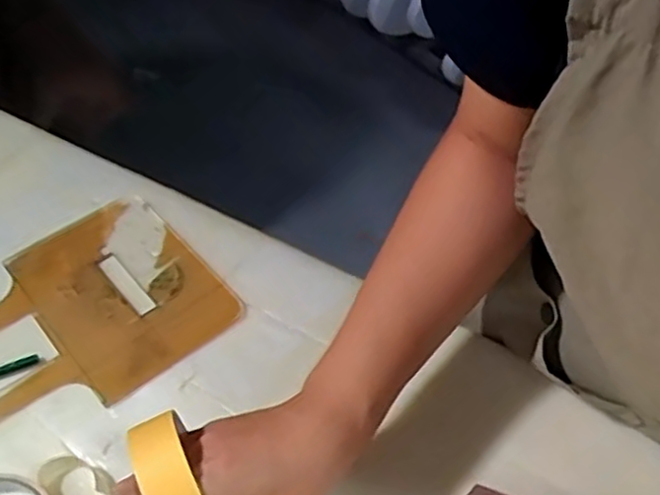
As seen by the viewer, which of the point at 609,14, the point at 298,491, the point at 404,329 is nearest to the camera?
the point at 609,14

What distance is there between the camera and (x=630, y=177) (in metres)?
0.23

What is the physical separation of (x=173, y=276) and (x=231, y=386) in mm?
103

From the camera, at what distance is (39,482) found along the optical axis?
41.7 cm

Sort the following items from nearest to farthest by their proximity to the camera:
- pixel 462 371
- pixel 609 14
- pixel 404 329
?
1. pixel 609 14
2. pixel 404 329
3. pixel 462 371

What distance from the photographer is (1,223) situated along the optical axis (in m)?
0.60

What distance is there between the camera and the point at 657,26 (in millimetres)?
204

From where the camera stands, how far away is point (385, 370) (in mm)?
370

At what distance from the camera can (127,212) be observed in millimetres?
572

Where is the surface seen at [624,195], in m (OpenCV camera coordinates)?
(0.102, -0.018, 0.234)

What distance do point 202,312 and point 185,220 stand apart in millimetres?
102

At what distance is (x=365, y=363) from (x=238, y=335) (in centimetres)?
14.8

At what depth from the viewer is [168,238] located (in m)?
0.55

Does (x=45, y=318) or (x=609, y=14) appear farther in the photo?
(x=45, y=318)

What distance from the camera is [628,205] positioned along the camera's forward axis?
0.769 ft

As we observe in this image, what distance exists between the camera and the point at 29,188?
0.61 m

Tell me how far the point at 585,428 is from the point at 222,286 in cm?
27.5

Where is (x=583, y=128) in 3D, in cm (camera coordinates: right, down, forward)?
(9.0, -4.2, 24.1)

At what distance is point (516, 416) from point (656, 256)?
0.24m

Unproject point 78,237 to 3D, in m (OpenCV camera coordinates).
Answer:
(-0.205, -0.008, 0.559)

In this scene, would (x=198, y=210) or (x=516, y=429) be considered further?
(x=198, y=210)

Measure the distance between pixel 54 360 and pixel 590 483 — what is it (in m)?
0.37

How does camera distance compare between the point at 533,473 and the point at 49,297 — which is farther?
the point at 49,297
